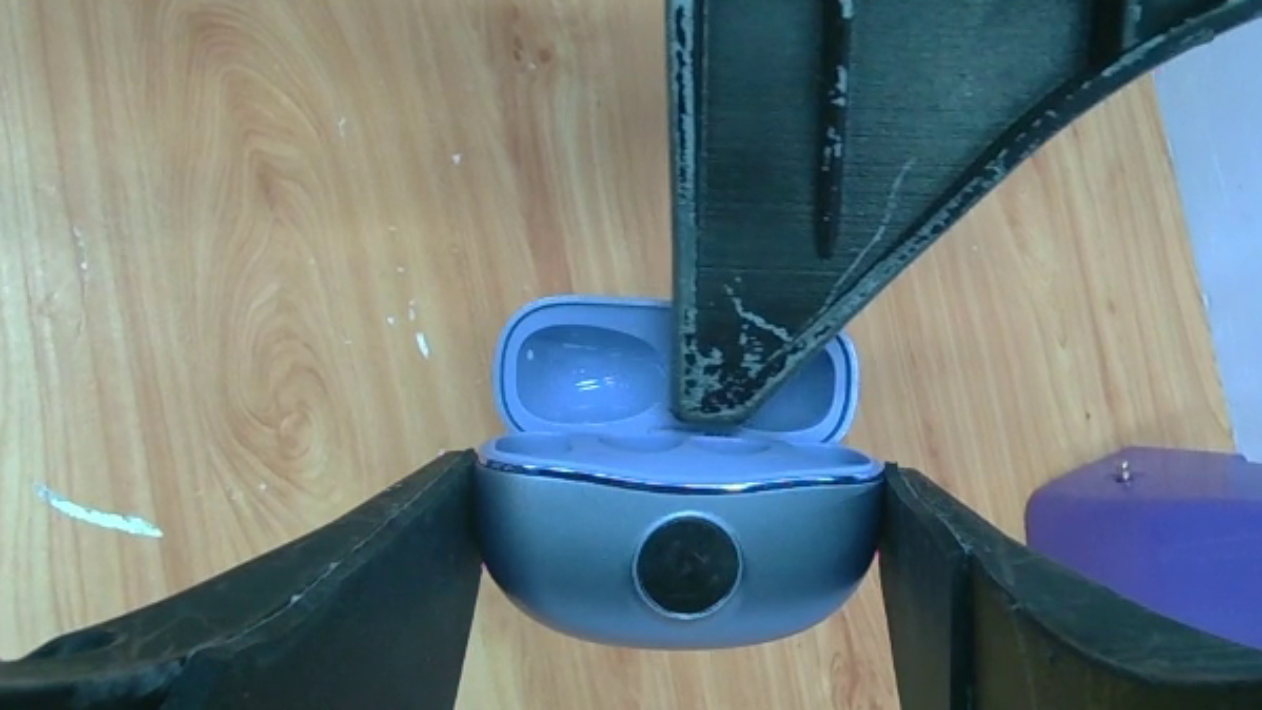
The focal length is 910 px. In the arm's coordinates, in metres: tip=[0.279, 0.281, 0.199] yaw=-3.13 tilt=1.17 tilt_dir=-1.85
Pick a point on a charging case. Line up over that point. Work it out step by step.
Charging case: pixel (677, 536)
Going straight down, the gripper lands at: (679, 481)
Error right in the image ≈ -0.010 m
Error up in the image ≈ -0.009 m
Image right, in the arm's axes = (cos(yaw), sin(yaw)) = (cos(-3.13), sin(-3.13)) = (-1.000, -0.012)
Image up, in the arm's axes = (-sin(yaw), cos(yaw)) = (0.012, -1.000)
Move = error right × image right + error up × image up = -0.010 × (-1.000, -0.012) + (-0.009) × (0.012, -1.000) = (0.010, 0.009) m
New position = tip + move = (0.279, 0.281) + (0.010, 0.009) = (0.289, 0.290) m
Distance to move = √(0.010² + 0.009²) = 0.013 m
Lined up before the move (within 0.02 m)? 0.013 < 0.02, so yes
